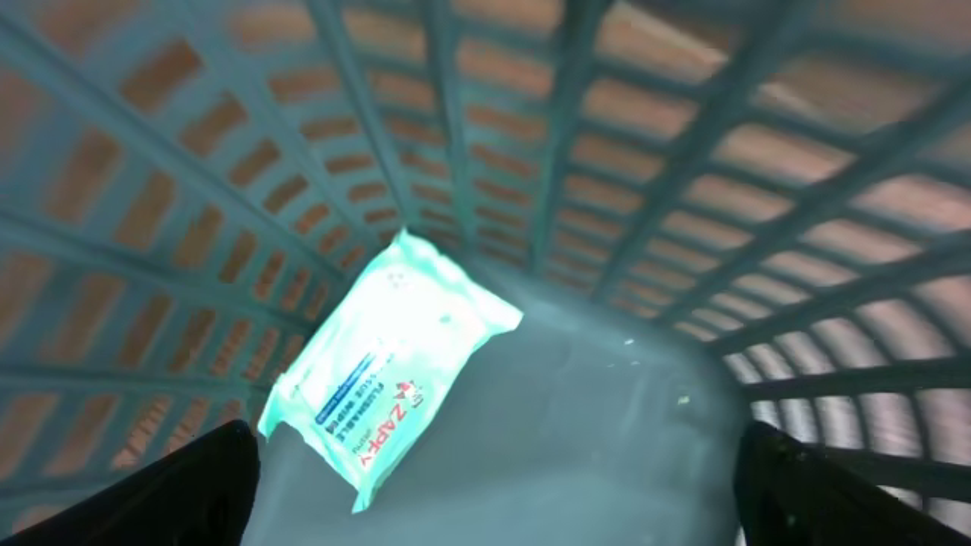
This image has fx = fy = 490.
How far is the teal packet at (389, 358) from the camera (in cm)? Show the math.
Physical span ≈ 11.1 cm
Endpoints: (315, 449), (462, 271)
Span in the image = √((462 − 315)² + (449 − 271)²) = 231 px
Distance = focal length × physical span ÷ span in the image = 490 × 11.1 ÷ 231 = 23.5 cm
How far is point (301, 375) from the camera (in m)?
0.24
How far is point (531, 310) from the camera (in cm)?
26.7
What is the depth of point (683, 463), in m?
0.24
